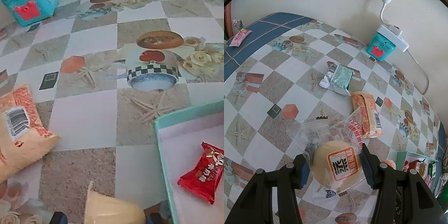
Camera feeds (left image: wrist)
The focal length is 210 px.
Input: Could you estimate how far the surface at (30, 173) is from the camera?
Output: 17.3 cm.
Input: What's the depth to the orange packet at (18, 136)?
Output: 16.2 cm.
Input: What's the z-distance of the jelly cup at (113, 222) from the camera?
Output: 10.5 cm.
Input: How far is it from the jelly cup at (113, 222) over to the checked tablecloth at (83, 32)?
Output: 25.1 cm.
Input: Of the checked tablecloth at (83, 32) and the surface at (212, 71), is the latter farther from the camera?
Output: No.
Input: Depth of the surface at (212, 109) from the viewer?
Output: 14.1 cm.
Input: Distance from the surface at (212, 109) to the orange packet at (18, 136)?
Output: 15.1 cm.
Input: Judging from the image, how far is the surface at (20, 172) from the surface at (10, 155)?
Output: 2.8 cm.
